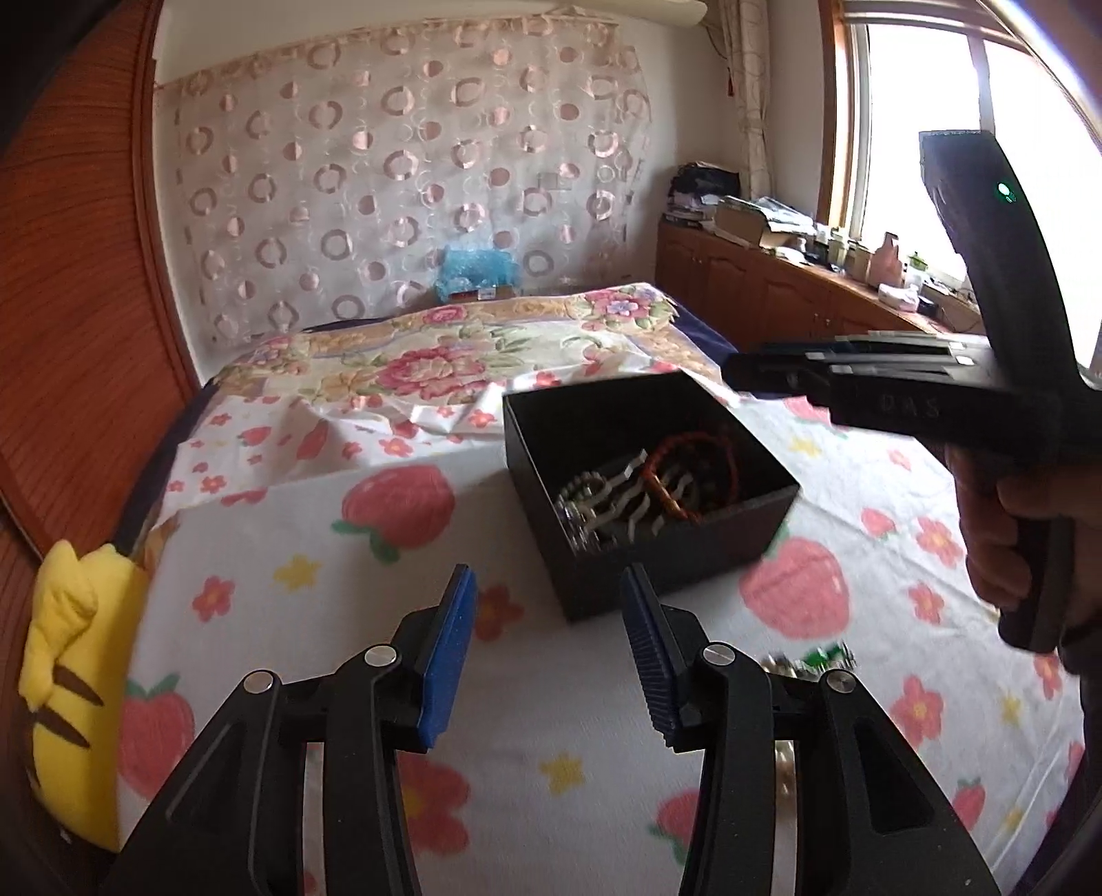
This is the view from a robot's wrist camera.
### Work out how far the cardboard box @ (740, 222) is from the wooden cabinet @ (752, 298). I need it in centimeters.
Approximately 34.7 cm

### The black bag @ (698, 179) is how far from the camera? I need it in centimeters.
Approximately 164.1 cm

